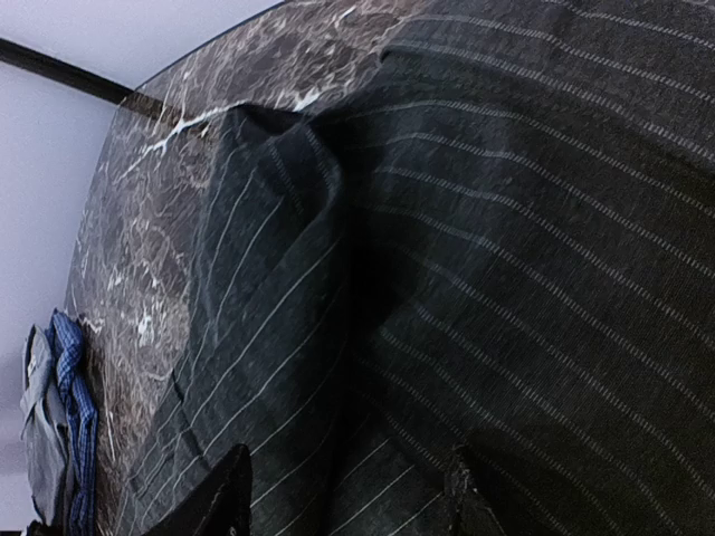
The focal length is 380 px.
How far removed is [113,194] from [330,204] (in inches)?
15.54

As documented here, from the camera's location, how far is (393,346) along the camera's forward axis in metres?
0.107

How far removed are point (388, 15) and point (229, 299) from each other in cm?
14.2

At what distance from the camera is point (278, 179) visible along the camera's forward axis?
0.108m

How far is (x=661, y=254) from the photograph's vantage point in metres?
0.064

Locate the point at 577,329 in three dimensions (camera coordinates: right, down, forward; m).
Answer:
(0.053, 0.014, 0.076)

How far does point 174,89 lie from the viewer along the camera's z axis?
1.029 ft

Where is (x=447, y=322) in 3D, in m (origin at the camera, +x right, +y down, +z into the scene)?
(0.027, 0.014, 0.099)

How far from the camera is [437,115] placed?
0.343ft

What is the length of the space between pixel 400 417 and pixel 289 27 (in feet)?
0.722

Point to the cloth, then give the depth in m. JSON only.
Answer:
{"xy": [502, 247], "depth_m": 0.091}

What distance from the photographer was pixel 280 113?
0.129 m

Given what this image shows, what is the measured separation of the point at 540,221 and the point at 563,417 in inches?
1.87

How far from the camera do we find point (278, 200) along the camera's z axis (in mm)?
107

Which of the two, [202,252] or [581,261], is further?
[202,252]

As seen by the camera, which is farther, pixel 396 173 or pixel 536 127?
pixel 396 173

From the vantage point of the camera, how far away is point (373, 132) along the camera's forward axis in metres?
0.115

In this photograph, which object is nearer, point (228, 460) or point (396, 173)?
point (228, 460)
